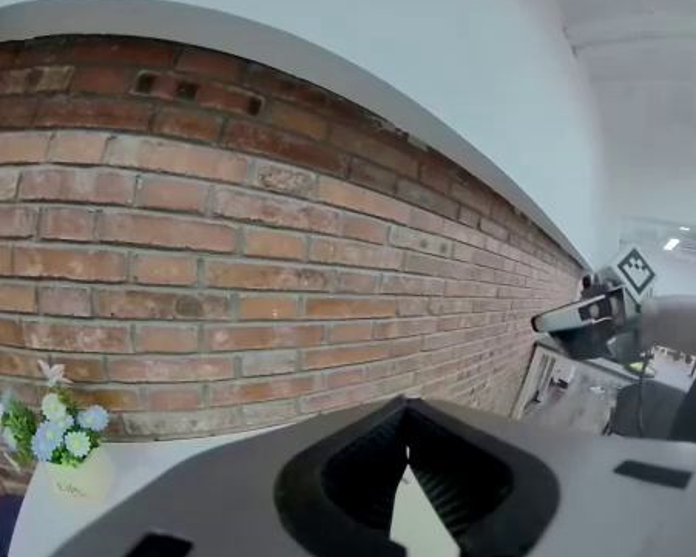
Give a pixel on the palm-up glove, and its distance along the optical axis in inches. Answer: I can't see the palm-up glove here.
I'd like the distance from the camera to point (499, 91). Tell me briefly. Answer: Estimated at 16.9in.
Where in the image do you see a brick wall, and how far from the camera (in inches)? Answer: (210, 249), 15.0in
